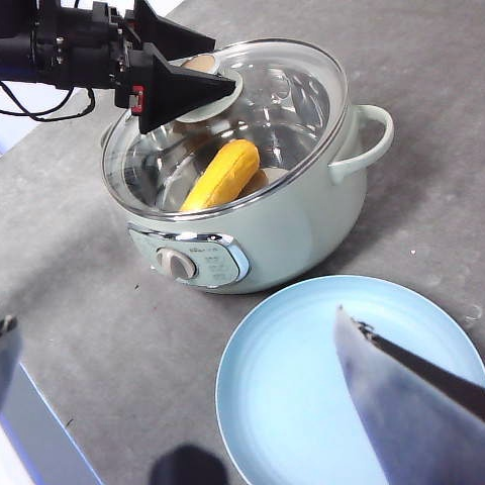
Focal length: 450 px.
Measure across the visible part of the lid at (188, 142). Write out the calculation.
Real size ≈ 23.5 cm
Opposite edges: (104, 176), (344, 80)
Size in pixels = sqrt((344 - 104)^2 + (176 - 80)^2) = 258 px
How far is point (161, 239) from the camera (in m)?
0.397
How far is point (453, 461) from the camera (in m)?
0.086
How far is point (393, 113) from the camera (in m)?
0.534
